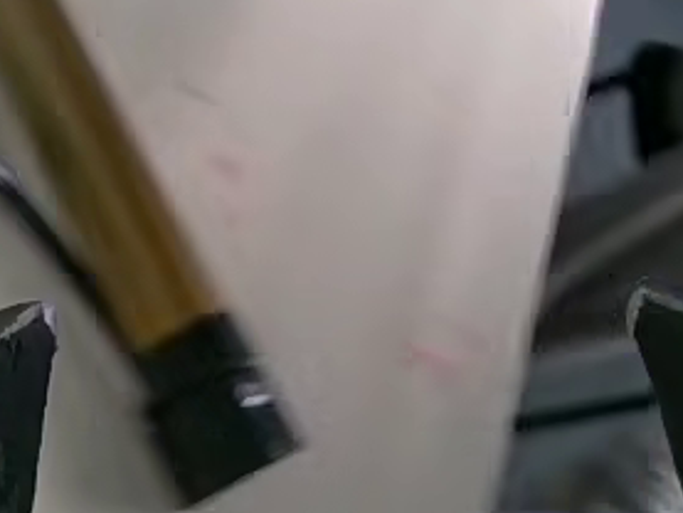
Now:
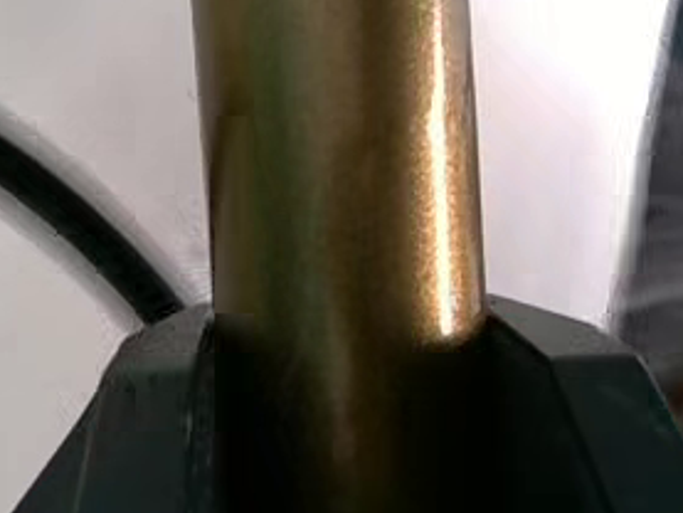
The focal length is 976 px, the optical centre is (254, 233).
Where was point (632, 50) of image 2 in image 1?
out of view
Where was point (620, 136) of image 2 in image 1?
out of view
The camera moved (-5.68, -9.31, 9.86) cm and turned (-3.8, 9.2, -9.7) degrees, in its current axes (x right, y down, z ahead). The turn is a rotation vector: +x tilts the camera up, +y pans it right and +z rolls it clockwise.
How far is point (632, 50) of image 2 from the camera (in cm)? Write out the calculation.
In image 1: out of view, so can't triangulate
Depth ~ 42.7 cm
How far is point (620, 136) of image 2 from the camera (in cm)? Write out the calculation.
In image 1: out of view, so can't triangulate
Depth ~ 39.7 cm
